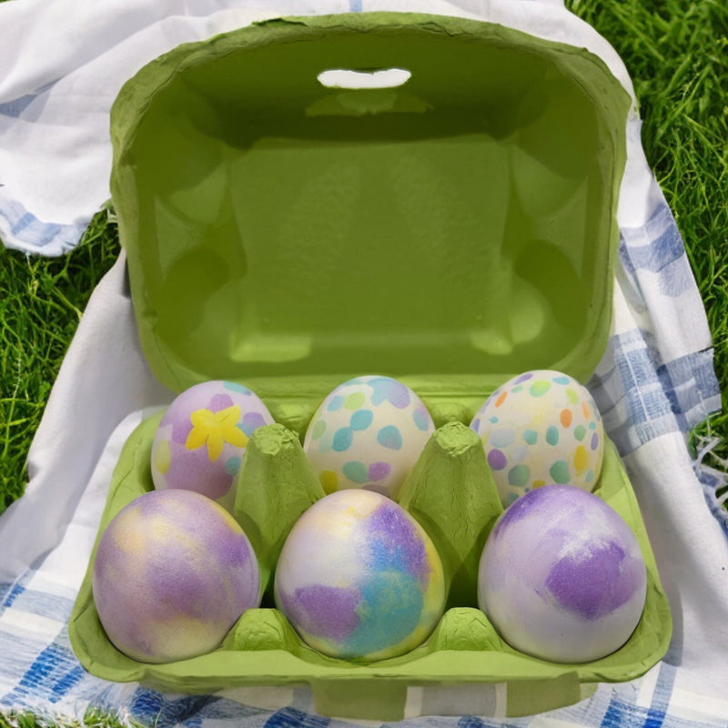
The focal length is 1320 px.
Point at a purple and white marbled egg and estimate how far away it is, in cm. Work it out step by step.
Position in the image: (561, 576)
Edge pixels: (532, 490), (591, 660)
Size in pixels = √((591 - 532)² + (660 - 490)²) = 180 px
True size ≈ 4.5 cm
Distance = focal length × true size / size in pixels = 1320 × 4.5 / 180 = 33.0 cm
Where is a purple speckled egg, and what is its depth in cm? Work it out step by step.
Position in the image: (173, 577)
Edge pixels: (133, 657), (209, 499)
Size in pixels = √((209 - 133)² + (657 - 499)²) = 175 px
True size ≈ 4.4 cm
Distance = focal length × true size / size in pixels = 1320 × 4.4 / 175 = 33.2 cm
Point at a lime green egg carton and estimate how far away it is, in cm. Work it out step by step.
Position in the image: (359, 280)
Edge pixels: (359, 18), (387, 717)
Size in pixels = √((387 - 359)² + (717 - 18)²) = 700 px
True size ≈ 21.3 cm
Distance = focal length × true size / size in pixels = 1320 × 21.3 / 700 = 40.2 cm
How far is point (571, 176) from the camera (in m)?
0.397
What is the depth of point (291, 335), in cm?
42.3
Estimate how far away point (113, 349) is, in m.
0.430
